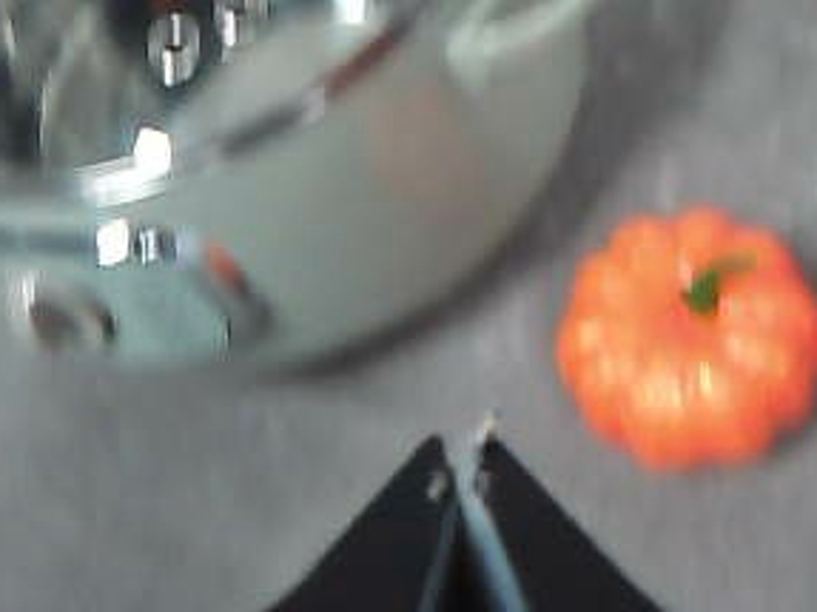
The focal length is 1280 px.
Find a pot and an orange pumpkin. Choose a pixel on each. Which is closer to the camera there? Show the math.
Pot: at (206, 12), depth ≈ 54.3 cm
Orange pumpkin: at (696, 331), depth ≈ 38.1 cm
Comparison: 38.1 < 54.3
Closer: orange pumpkin
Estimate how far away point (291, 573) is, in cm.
43.1
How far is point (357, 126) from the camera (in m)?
0.37
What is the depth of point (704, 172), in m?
0.47
